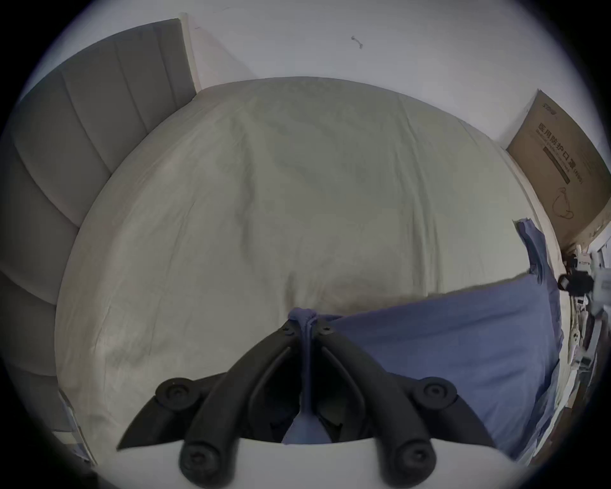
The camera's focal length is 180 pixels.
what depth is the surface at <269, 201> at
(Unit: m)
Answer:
0.173 metres
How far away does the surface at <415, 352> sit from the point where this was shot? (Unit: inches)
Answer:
4.7 inches
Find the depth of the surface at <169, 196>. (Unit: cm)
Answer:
17.9 centimetres
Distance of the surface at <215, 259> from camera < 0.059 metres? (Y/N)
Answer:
N
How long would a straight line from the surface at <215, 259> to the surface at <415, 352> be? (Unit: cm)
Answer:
19.1 centimetres
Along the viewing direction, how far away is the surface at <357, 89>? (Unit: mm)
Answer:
394 millimetres
